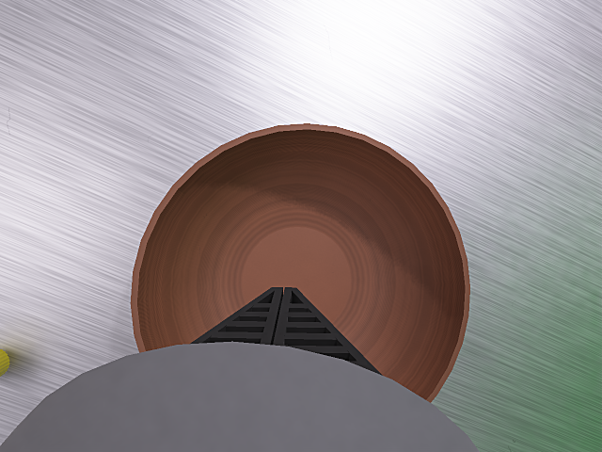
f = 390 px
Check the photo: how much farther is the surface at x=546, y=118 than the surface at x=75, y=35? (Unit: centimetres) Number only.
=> 4.5
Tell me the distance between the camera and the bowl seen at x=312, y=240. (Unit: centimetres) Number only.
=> 24.5
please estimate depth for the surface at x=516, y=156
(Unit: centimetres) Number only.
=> 27.0
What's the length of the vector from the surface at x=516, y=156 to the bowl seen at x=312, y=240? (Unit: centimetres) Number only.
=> 15.6
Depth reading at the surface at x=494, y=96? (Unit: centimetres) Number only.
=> 26.8
